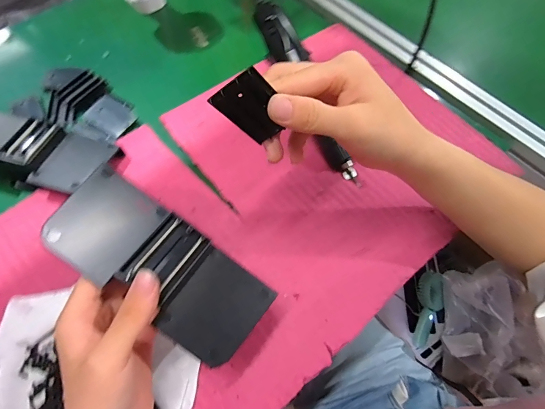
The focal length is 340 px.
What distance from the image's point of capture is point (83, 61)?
0.460 meters

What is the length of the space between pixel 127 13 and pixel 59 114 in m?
0.198

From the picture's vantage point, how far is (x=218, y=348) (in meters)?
0.240

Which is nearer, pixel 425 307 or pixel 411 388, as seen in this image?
pixel 411 388

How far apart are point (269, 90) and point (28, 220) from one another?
0.294 metres

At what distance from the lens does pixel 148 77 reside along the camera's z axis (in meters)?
0.455

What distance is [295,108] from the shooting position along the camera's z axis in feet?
0.694

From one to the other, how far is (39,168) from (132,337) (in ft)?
0.776

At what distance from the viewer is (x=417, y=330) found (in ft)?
3.007

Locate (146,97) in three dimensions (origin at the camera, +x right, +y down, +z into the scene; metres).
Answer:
(-0.161, -0.137, 0.435)

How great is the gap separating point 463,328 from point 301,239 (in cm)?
63.1

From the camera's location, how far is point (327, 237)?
35.2cm

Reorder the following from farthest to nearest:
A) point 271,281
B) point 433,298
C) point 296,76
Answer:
1. point 433,298
2. point 271,281
3. point 296,76

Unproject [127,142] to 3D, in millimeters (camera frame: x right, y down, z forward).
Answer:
(-169, -72, 396)

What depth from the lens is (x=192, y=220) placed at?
352 mm

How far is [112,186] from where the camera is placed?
26.0 cm

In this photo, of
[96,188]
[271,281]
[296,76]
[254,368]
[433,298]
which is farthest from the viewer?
[433,298]

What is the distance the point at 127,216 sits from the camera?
0.260 metres

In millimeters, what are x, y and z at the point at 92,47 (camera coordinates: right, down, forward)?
(-250, -218, 471)

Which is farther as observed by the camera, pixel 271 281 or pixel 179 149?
pixel 179 149

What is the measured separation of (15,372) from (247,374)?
0.628 ft

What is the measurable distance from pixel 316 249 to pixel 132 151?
0.771 feet

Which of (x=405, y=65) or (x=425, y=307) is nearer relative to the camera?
(x=405, y=65)
